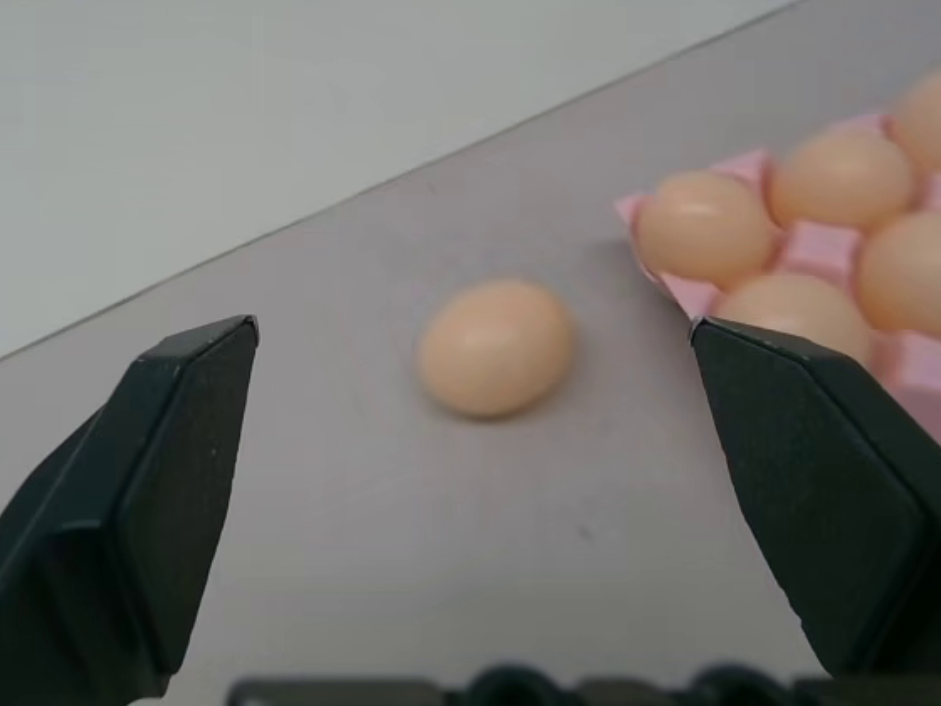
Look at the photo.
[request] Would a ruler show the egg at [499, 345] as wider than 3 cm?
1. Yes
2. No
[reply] 1
